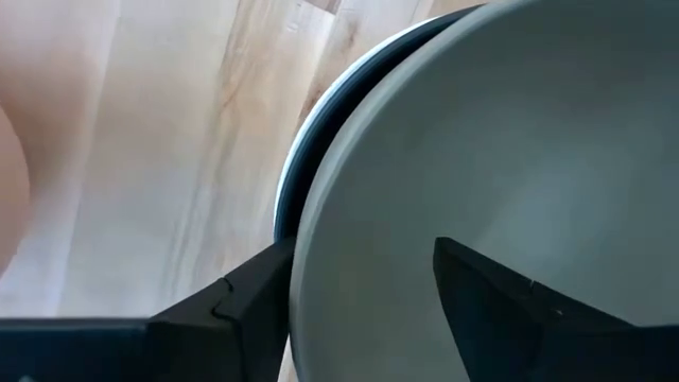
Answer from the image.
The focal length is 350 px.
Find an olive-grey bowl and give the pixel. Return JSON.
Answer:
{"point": [509, 138]}
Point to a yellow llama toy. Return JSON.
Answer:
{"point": null}
